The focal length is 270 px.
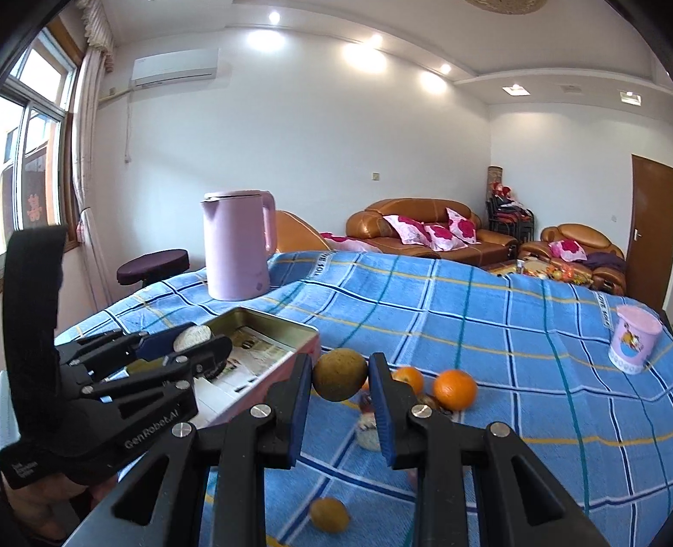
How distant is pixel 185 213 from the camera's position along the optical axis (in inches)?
77.56

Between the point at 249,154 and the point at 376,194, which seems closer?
the point at 249,154

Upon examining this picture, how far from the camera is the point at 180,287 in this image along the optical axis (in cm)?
50.4

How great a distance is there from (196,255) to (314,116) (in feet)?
5.69

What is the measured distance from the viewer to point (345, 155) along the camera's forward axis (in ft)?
8.39

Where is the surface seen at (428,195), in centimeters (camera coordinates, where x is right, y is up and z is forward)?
(119.1, 102.4, 319.6)

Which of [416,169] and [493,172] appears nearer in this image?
[416,169]

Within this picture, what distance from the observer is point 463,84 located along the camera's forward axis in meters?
2.91

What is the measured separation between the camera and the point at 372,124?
102.19 inches

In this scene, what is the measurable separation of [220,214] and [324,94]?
98.43 inches

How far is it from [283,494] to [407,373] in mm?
162

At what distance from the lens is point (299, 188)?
2.42 m

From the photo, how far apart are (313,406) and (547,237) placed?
3.90 m

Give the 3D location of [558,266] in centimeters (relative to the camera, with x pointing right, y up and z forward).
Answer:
(210.2, 10.9, 185.6)

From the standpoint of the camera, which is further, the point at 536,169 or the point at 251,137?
the point at 536,169

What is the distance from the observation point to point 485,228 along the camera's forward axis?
367.0 centimetres

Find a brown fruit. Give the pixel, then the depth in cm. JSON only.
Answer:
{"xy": [340, 380], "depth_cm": 10.9}

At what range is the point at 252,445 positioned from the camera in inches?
2.25
